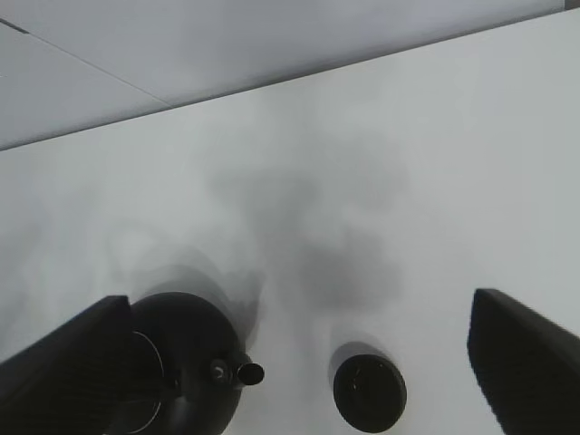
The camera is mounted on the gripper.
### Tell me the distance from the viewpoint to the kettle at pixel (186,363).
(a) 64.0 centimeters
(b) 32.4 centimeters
b

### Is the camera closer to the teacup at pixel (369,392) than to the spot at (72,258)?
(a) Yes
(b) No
a

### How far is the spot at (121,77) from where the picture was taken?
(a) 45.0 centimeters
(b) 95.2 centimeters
a

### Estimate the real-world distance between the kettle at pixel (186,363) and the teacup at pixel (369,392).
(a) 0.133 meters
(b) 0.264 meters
a

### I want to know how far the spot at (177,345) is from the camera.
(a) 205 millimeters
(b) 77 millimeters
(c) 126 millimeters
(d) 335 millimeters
d

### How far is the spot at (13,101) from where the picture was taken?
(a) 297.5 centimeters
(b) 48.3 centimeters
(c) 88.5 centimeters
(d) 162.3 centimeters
b

